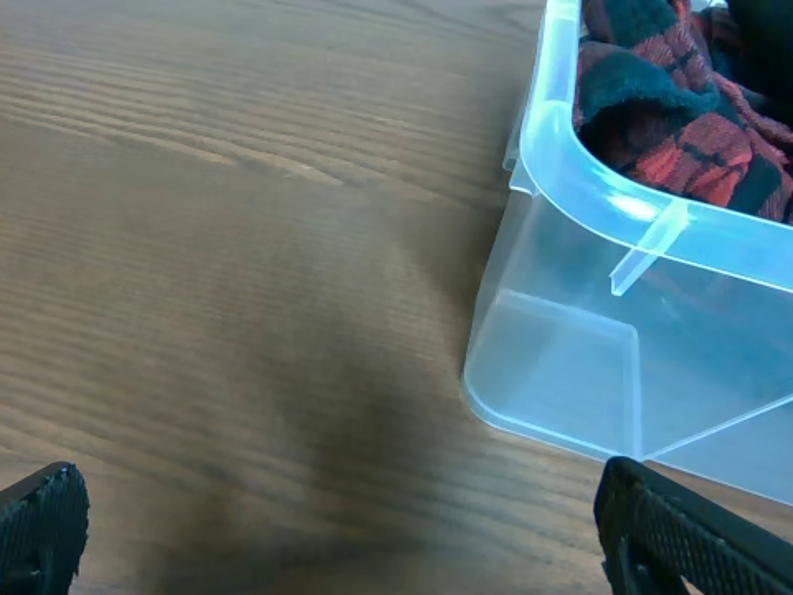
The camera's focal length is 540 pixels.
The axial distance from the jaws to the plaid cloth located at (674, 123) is 4 inches.
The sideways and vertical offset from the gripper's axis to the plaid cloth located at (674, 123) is 4 inches right and 2 inches up.
